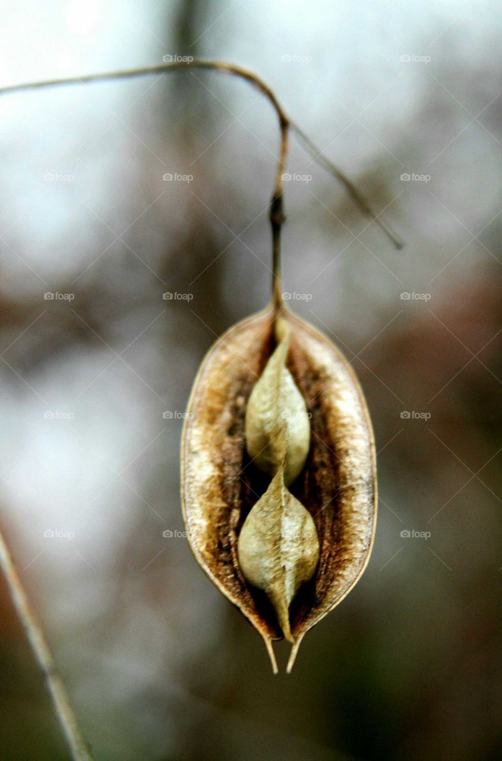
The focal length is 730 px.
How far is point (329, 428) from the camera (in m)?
0.099
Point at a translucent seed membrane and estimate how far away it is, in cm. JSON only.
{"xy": [278, 510], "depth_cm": 8.8}
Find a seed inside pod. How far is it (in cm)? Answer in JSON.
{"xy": [279, 548], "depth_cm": 8.7}
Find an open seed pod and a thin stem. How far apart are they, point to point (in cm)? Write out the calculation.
Open seed pod: pixel (252, 485), depth ≈ 9.9 cm
Thin stem: pixel (345, 184), depth ≈ 9.7 cm
Gap in the image plane ≈ 4.2 cm
Depth gap = 9.9 - 9.7 = 0.2 cm
Distance = √(gap in the image plane² + depth gap²) = √(4.2² + 0.2²) = 4.2 cm
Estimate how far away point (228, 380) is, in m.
0.103
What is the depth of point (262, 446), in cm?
9.5
